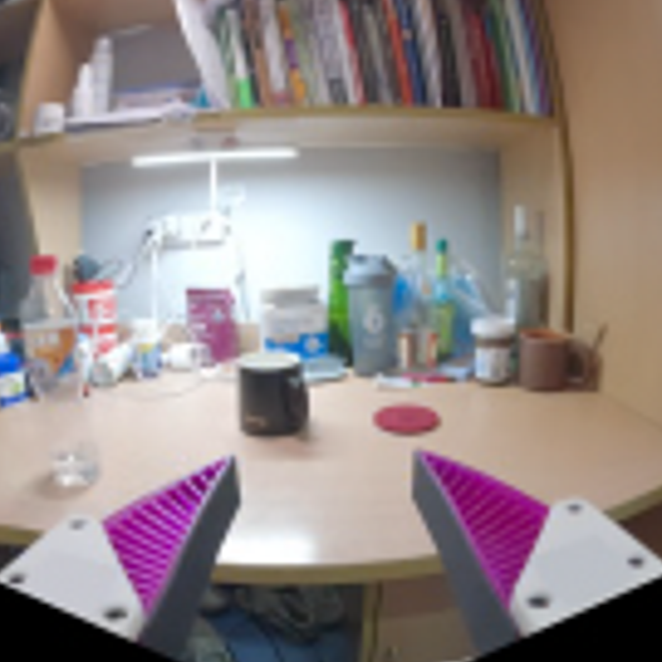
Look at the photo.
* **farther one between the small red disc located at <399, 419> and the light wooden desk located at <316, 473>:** small red disc
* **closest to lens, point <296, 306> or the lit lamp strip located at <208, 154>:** lit lamp strip located at <208, 154>
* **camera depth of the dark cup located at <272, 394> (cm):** 55.6
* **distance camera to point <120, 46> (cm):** 83.7
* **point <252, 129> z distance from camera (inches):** 27.2
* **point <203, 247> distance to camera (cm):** 101.6
